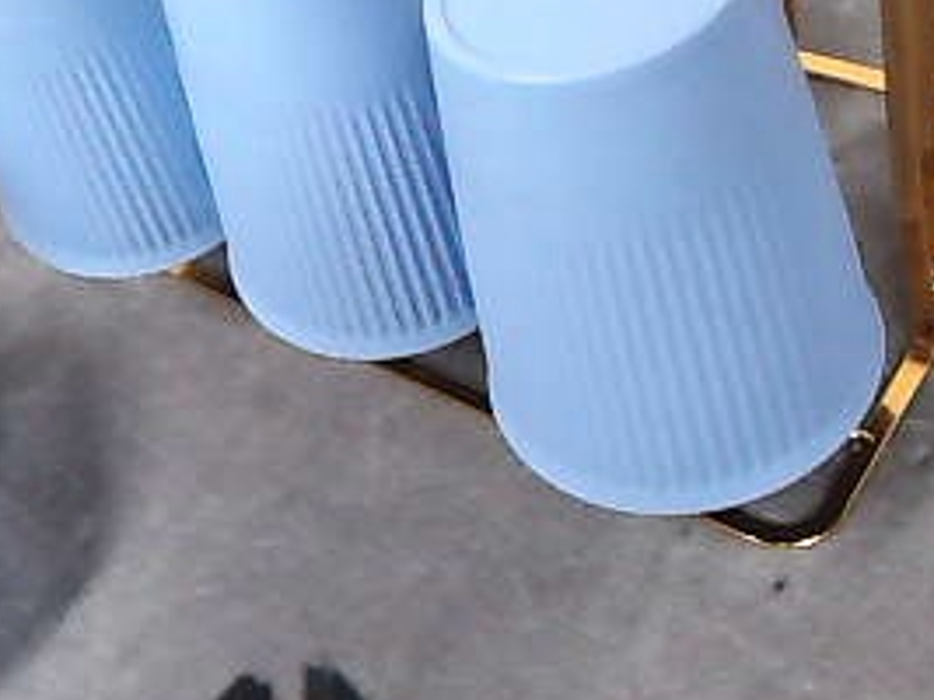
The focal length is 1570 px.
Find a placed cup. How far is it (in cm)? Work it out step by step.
Location: (676, 302)
Edge pixels: (465, 245), (823, 135)
Apparent span = sqrt((823 - 465)**2 + (245 - 135)**2) = 375 px
Actual span ~ 6.5 cm
Distance from the camera = focal length * actual span / apparent span = 1570 * 6.5 / 375 = 27.2 cm
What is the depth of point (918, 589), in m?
0.337
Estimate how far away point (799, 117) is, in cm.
26.9
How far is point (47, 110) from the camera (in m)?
0.368
